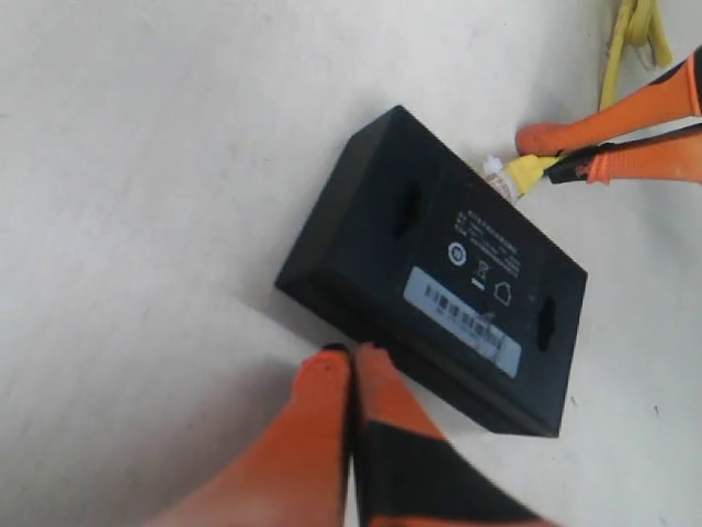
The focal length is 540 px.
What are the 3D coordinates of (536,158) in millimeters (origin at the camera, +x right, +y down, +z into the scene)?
(67, -29, 194)

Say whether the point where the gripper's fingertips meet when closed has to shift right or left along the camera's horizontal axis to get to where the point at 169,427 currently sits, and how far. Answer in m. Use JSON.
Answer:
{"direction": "left", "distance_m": 0.037}

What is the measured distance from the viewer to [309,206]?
0.458 ft

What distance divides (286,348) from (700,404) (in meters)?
0.200

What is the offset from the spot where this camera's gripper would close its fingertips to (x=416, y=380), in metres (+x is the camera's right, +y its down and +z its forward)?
(0.016, 0.006, 0.024)

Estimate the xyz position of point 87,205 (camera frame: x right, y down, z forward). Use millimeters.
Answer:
(-52, -7, 108)

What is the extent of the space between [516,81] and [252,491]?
18.8 centimetres

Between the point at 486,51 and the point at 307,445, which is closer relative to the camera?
the point at 307,445

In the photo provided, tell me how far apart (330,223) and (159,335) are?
1.70 inches

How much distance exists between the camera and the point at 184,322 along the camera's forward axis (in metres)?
0.114

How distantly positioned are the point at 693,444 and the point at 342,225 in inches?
7.69

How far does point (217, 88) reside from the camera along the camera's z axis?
0.132 metres

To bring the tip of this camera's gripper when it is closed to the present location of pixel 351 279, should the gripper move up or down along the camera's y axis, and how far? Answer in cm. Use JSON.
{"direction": "up", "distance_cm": 2.3}

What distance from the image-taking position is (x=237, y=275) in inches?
4.85

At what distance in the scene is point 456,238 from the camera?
0.136 metres

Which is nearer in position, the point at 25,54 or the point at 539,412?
the point at 25,54

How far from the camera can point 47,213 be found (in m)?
0.104

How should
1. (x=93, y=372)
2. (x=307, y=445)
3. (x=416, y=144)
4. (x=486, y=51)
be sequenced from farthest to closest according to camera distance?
(x=486, y=51), (x=416, y=144), (x=93, y=372), (x=307, y=445)

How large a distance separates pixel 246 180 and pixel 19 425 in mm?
67

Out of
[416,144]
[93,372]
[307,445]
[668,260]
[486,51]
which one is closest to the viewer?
[307,445]

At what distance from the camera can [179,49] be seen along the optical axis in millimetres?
129

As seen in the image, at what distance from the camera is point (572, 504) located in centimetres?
17.1

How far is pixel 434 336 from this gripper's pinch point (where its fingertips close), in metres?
0.021

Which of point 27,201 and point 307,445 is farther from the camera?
point 27,201

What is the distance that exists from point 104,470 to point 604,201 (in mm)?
206

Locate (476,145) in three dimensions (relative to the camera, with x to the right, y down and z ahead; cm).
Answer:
(4.4, -3.2, 18.7)

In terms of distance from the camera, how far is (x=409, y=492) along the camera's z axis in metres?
0.066
